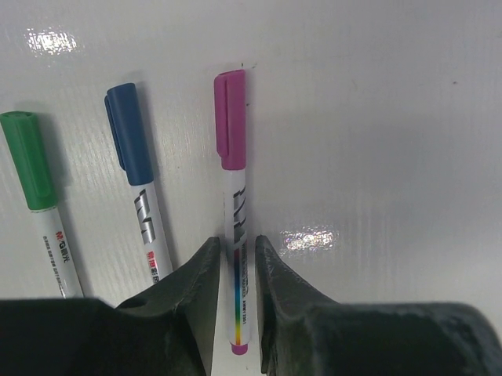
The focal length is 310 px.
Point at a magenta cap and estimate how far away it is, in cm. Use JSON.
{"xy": [229, 82], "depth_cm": 12.3}
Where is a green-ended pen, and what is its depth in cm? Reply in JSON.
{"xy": [20, 125], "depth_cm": 12.1}
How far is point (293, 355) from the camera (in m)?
0.049
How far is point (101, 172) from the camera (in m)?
0.137
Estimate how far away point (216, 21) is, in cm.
12.4
